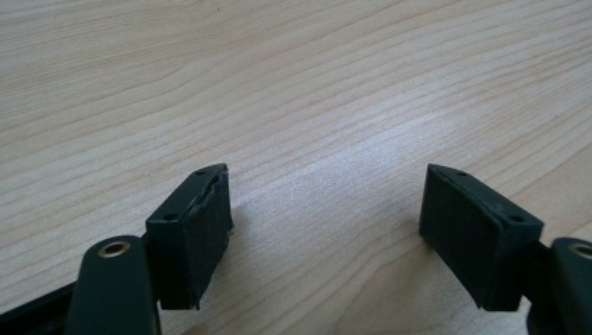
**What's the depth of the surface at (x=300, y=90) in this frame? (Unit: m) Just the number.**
0.138

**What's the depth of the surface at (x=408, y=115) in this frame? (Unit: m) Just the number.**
0.130

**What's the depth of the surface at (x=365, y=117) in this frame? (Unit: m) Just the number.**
0.130

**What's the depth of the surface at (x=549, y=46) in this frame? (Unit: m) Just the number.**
0.151

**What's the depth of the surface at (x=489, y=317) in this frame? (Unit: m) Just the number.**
0.091

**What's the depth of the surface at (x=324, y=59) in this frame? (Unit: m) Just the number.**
0.148

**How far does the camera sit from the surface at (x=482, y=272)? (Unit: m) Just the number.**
0.066

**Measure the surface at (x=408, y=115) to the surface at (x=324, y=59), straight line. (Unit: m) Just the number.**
0.049

